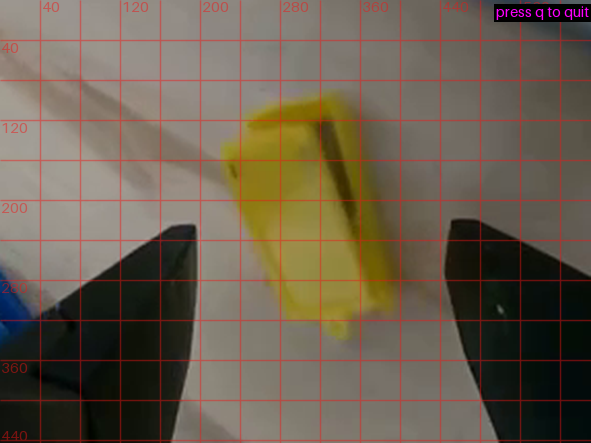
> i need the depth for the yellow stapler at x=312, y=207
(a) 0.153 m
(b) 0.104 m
(b) 0.104 m
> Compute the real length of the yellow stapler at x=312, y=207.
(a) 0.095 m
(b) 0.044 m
(b) 0.044 m
